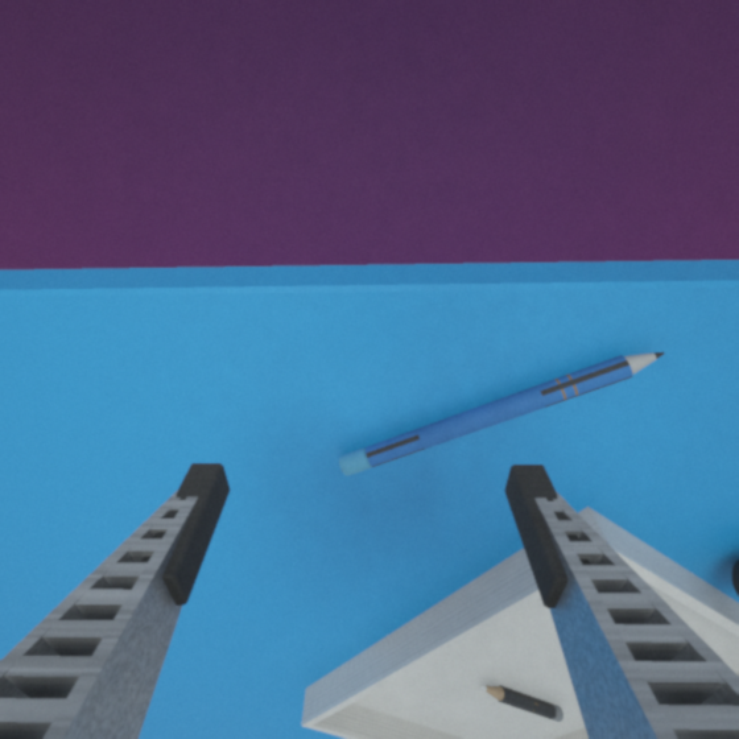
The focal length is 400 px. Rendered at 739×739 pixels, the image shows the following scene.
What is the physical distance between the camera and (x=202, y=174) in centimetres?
84.3

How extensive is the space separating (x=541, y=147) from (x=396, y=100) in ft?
1.007

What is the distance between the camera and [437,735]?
377 mm

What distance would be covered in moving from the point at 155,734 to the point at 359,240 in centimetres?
85.6

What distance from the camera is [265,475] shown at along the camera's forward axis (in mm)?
208

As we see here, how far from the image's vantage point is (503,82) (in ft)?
2.478

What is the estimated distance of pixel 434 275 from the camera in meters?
0.164

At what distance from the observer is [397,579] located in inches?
10.10

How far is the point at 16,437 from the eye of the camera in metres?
0.196

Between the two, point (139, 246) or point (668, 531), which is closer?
point (668, 531)

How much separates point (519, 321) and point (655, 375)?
6.9 cm

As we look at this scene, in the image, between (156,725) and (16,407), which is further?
(156,725)

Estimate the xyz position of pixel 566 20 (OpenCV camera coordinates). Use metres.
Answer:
(0.349, -0.618, 0.708)

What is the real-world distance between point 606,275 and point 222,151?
0.872 metres

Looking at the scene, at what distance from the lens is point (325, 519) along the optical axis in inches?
8.90

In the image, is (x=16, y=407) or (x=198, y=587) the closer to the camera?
(x=16, y=407)

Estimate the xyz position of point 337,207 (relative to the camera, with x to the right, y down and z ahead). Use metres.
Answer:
(-0.071, -0.354, 0.875)
